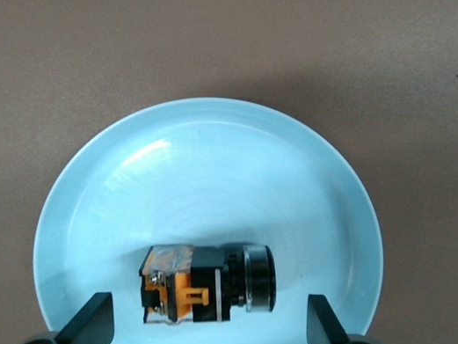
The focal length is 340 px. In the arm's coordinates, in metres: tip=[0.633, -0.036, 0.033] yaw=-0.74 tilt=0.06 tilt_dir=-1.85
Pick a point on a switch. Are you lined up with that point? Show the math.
Switch: pixel (207, 285)
Spot straight below the gripper: (210, 311)
Error right in the picture ≈ -0.002 m
Error up in the picture ≈ 0.014 m
Picture right, in the arm's axes = (cos(yaw), sin(yaw)) = (cos(-0.74), sin(-0.74)) = (0.738, -0.674)
Picture up, in the arm's axes = (-sin(yaw), cos(yaw)) = (0.674, 0.738)
Move = error right × picture right + error up × picture up = -0.002 × (0.738, -0.674) + 0.014 × (0.674, 0.738) = (0.008, 0.012) m
Target = tip + move = (0.633, -0.036) + (0.008, 0.012) = (0.641, -0.024) m
Distance to move = √(0.008² + 0.012²) = 0.014 m
Lined up (within 0.02 m)? 0.014 < 0.02, so yes
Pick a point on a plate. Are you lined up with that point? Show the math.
Plate: pixel (210, 159)
Spot straight below the gripper: (210, 311)
Error right in the picture ≈ 0.001 m
Error up in the picture ≈ 0.073 m
Picture right, in the arm's axes = (cos(yaw), sin(yaw)) = (cos(-0.74), sin(-0.74)) = (0.738, -0.674)
Picture up, in the arm's axes = (-sin(yaw), cos(yaw)) = (0.674, 0.738)
Move = error right × picture right + error up × picture up = 0.001 × (0.738, -0.674) + 0.073 × (0.674, 0.738) = (0.050, 0.053) m
Target = tip + move = (0.633, -0.036) + (0.050, 0.053) = (0.683, 0.017) m
Distance to move = √(0.050² + 0.053²) = 0.073 m
Lined up (within 0.02 m)? 0.073 ≥ 0.02, so no
